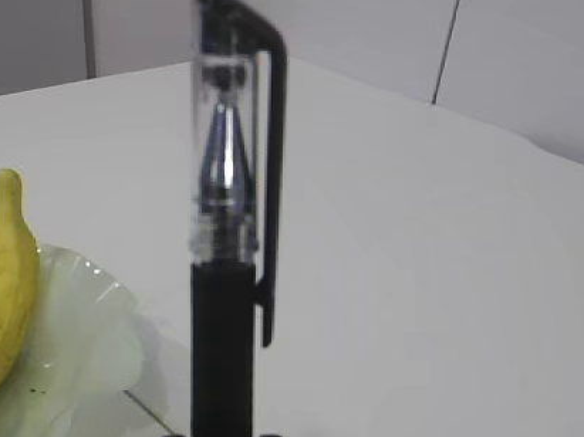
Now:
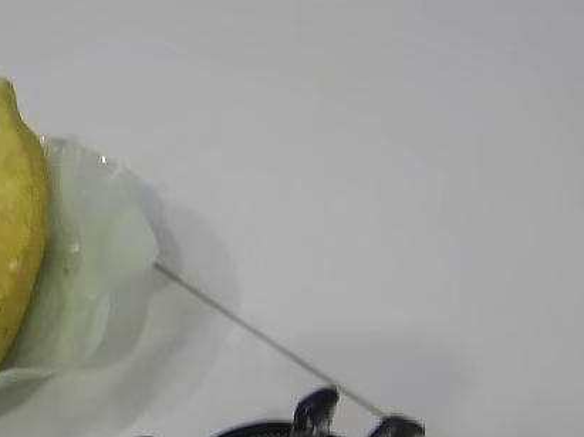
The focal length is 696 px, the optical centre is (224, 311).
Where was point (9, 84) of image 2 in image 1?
[16, 176]
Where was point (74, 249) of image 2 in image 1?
[47, 365]
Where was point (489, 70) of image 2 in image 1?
[518, 264]
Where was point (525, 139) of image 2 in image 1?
[557, 334]
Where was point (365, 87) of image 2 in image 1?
[388, 260]
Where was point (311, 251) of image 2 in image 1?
[317, 412]
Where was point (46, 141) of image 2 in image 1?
[44, 248]
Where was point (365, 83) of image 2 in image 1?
[389, 256]
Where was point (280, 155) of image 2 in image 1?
[293, 309]
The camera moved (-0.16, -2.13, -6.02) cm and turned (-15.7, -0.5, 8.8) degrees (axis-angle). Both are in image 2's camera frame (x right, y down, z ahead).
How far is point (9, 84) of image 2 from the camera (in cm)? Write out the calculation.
In image 1: (16, 176)
Lens distortion: small
With the camera's turn undone = (16, 176) rotated by (15.7, 0.5, -8.8) degrees = (-31, 1)
Shift in y = 1 - 84 = -83 px
Pixels from centre = 1 - 311 = -310 px
Depth = (focal length * move down - pixels from centre * move ahead) / shift = (696 * (-2.13) - (-310) * (-6.02)) / (-83) = (-1482.48 - 1866.2) / (-83) = -3348.68 / (-83) = 40.3 cm
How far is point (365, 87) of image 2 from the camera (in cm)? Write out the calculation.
In image 1: (388, 260)
Lens distortion: small
With the camera's turn undone = (388, 260) rotated by (15.7, 0.5, -8.8) degrees = (380, 32)
Shift in y = 32 - 87 = -55 px
Pixels from centre = 32 - 311 = -279 px
Depth = (focal length * move down - pixels from centre * move ahead) / shift = (696 * (-2.13) - (-279) * (-6.02)) / (-55) = (-1482.48 - 1679.58) / (-55) = -3162.06 / (-55) = 57.5 cm
